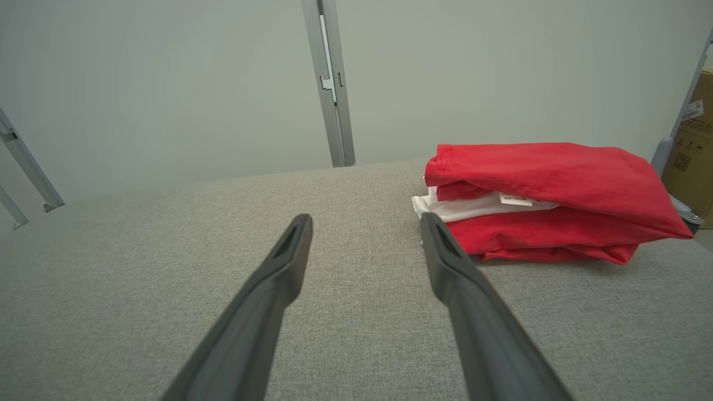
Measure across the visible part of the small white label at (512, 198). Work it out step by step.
True size: about 2.6 cm
Endpoints: (500, 197), (532, 201)
Size in pixels = sqrt((532 - 500)^2 + (201 - 197)^2) = 32 px
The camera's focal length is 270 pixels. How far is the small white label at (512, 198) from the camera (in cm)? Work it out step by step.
Depth = focal length * true size / size in pixels = 270 * 2.6 / 32 = 21.9 cm
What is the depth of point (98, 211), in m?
0.45
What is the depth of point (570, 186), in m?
0.22
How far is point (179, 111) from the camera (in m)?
0.65
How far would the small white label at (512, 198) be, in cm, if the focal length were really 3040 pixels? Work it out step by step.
Depth = focal length * true size / size in pixels = 3040 * 2.6 / 32 = 247.0 cm
